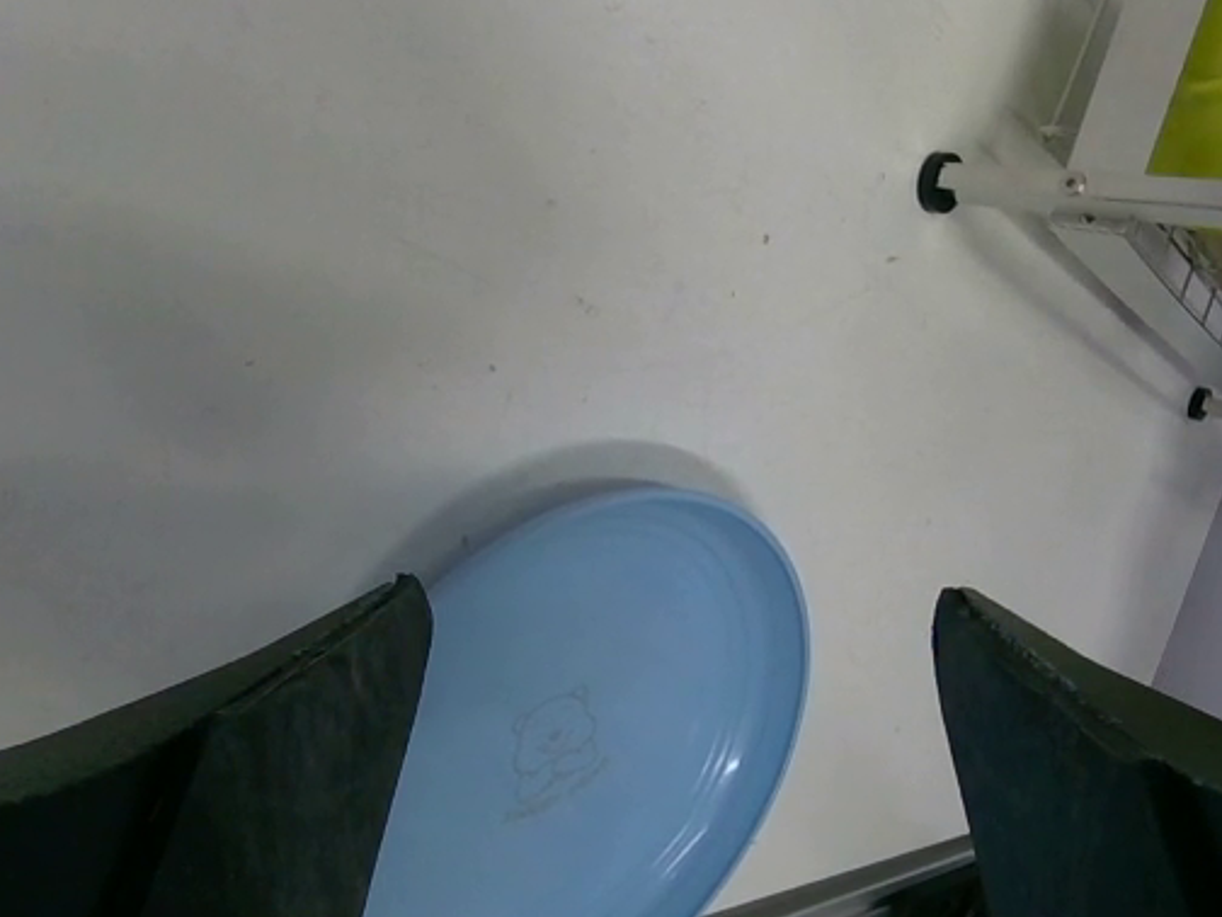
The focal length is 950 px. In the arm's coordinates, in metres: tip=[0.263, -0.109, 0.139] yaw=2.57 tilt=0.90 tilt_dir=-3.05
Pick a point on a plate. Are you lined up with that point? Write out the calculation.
Plate: pixel (575, 777)
Going straight down, the gripper lands at: (323, 419)
Gap right in the image ≈ 0.067 m
Gap up in the image ≈ -0.145 m
Image right, in the arm's axes = (cos(yaw), sin(yaw)) = (cos(2.57), sin(2.57)) = (-0.841, 0.541)
Image up, in the arm's axes = (-sin(yaw), cos(yaw)) = (-0.541, -0.841)
Move = gap right × image right + gap up × image up = 0.067 × (-0.841, 0.541) + (-0.145) × (-0.541, -0.841) = (0.022, 0.158) m
Target = tip + move = (0.263, -0.109) + (0.022, 0.158) = (0.285, 0.049) m
Length of the move = √(0.022² + 0.158²) = 0.160 m
Lined up (within 0.02 m)? 0.160 ≥ 0.02, so no
